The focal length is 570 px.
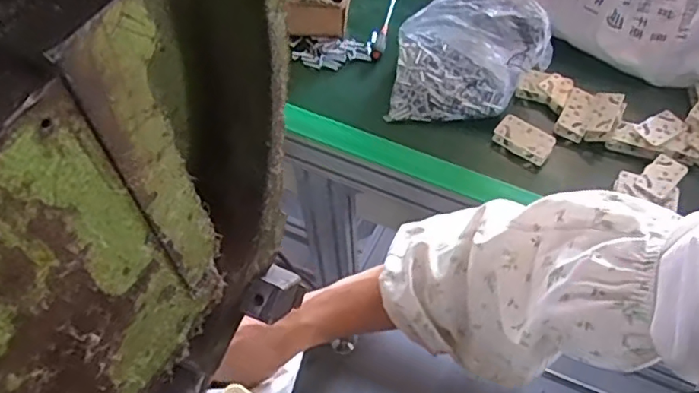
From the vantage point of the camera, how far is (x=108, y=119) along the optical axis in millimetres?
139

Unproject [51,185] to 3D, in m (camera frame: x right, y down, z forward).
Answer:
(-0.063, -0.002, 0.131)

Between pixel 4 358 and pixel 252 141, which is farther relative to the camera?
pixel 252 141

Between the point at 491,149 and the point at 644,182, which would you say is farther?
the point at 491,149

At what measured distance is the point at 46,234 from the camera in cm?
13.4

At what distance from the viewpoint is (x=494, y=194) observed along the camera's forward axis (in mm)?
731

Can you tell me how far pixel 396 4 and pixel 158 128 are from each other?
2.884 ft

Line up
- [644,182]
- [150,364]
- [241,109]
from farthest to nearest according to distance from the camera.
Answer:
1. [644,182]
2. [241,109]
3. [150,364]

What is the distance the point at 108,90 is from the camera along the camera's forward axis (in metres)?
0.136

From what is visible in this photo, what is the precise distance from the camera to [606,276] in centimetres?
29.9

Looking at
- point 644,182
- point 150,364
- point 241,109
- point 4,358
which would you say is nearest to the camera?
point 4,358

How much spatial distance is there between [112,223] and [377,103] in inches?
27.18

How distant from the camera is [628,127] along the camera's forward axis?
0.746 m

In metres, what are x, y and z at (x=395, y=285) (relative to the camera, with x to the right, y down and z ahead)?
(0.036, 0.065, 0.414)

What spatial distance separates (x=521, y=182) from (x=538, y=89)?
0.140 meters

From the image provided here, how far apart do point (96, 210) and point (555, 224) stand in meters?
0.284

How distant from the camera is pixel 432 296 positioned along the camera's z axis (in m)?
0.400

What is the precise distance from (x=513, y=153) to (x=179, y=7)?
2.070 ft

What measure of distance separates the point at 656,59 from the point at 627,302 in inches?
26.27

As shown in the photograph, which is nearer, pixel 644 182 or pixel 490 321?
pixel 490 321

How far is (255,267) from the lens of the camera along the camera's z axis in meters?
0.255

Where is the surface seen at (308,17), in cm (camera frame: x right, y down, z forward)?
(-6.0, -28.0, 90.3)

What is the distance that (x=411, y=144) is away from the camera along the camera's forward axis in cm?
79.3
